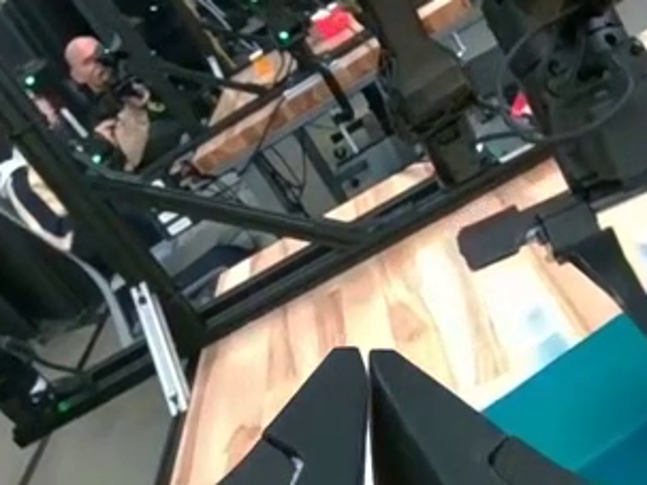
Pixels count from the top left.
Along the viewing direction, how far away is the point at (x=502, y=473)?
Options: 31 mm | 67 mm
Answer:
67 mm
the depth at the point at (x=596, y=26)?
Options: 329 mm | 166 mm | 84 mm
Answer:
329 mm
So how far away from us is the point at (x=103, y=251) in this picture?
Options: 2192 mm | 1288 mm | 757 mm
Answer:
757 mm
